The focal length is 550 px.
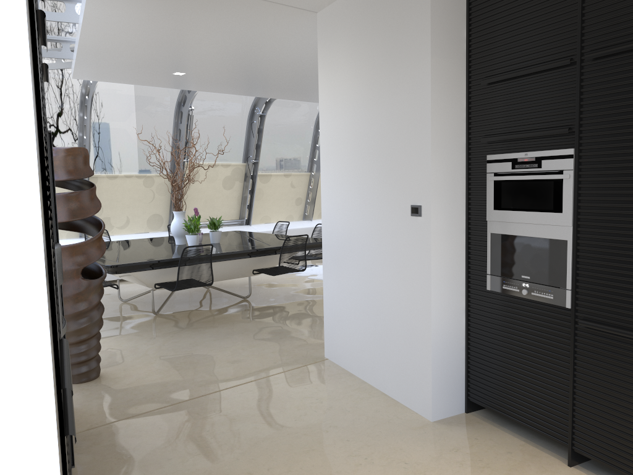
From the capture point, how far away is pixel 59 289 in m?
2.44

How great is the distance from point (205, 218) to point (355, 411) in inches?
282

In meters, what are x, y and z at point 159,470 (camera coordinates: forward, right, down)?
(2.93, -0.84, 1.25)

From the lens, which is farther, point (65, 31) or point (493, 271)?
point (65, 31)

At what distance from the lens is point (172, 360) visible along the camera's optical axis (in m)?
4.78

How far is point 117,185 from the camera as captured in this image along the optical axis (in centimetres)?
894

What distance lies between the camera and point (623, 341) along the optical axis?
2.57 meters

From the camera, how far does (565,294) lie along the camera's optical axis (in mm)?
2826

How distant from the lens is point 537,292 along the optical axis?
299 centimetres

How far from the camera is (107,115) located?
8537 mm

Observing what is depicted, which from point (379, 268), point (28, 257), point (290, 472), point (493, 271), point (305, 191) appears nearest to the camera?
point (28, 257)

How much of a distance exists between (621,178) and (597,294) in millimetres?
568

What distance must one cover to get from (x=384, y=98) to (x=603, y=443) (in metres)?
2.39

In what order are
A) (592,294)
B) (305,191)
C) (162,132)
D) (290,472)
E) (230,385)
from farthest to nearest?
(305,191) → (162,132) → (230,385) → (290,472) → (592,294)

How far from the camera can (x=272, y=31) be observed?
198 inches

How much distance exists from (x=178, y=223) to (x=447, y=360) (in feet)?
14.7

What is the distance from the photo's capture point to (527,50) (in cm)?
296

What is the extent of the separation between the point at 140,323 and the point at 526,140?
4.65m

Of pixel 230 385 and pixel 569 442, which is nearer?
pixel 569 442

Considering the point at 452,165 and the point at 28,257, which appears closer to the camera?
the point at 28,257

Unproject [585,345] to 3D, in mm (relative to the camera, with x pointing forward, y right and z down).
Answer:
(2749, 1347, 541)

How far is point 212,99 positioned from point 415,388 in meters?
7.18

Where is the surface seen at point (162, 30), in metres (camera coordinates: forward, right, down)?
(4.90, -1.38, -1.85)
